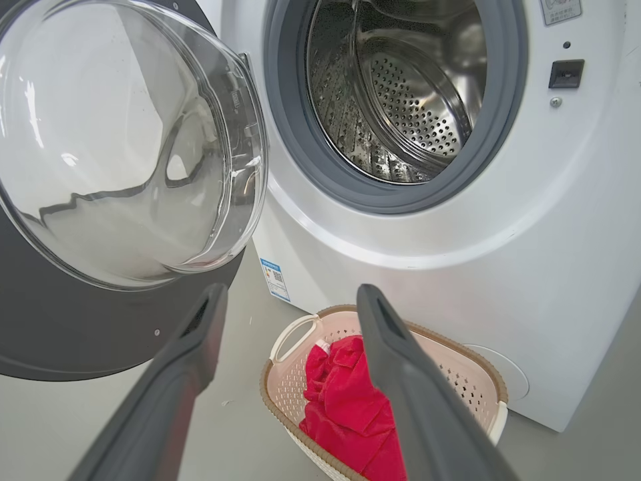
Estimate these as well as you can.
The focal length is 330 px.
### What is the depth value of the spot at pixel [368, 433]? A rough figure will do.
17 inches

### how far is the basket at pixel [481, 373] from the clothes at pixel [342, 407] in real life
A rough figure will do.
7 inches

### What is the distance between the camera and the clothes at pixel [342, 407]? A rough figure will do.
17 inches

### Is it the spot at pixel [639, 377] or the spot at pixel [400, 206] that's farther from the camera?
the spot at pixel [639, 377]

### From where this photo was taken, how far away is the basket at pixel [481, 373]? A rough figure will do.
18 inches

### Distance between the spot at pixel [43, 414] and the spot at pixel [368, 433] please
A rough figure will do.
27 inches

